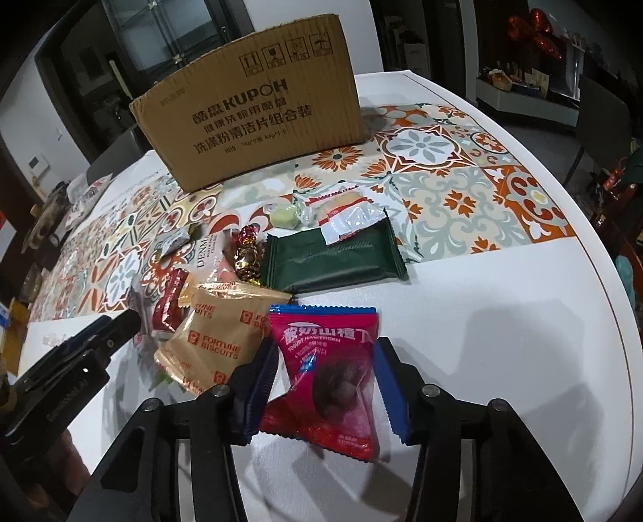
Query: From this vantage point, how far off is the dark green packet at 334,257?
Result: About 15.3 cm.
Query: The spot at pixel 338,281 or the pink yogurt hawthorn packet at 330,374, farther from camera?
Result: The spot at pixel 338,281.
Query: Looking at this photo, what's the depth of the spot at pixel 314,248?
Result: About 16.1 cm.
Query: Which is nearer to us in this shot, the spot at pixel 241,249 or the spot at pixel 480,97?
Result: The spot at pixel 241,249.
